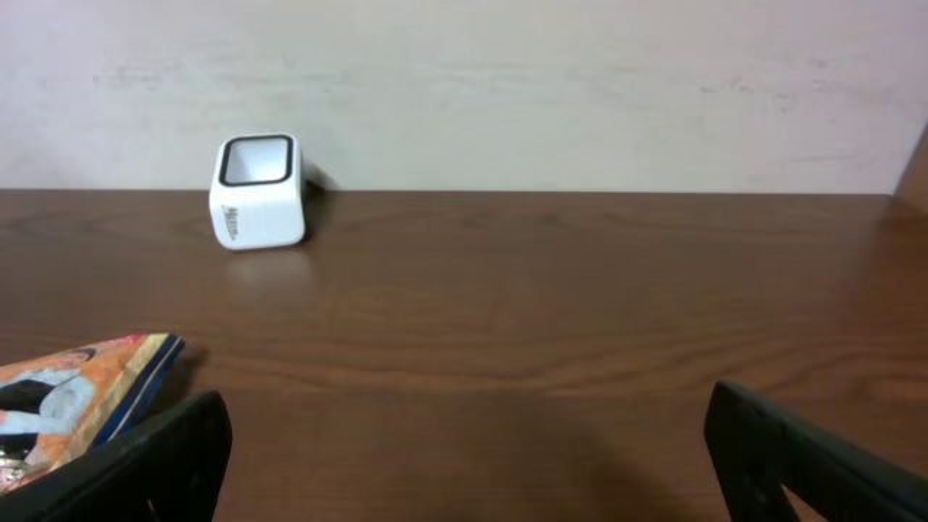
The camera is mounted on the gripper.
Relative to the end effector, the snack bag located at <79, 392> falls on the left.
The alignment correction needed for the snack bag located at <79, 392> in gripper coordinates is 20.4 centimeters left and 9.7 centimeters down.
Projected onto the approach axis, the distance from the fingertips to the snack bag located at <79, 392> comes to 12.3 centimeters.
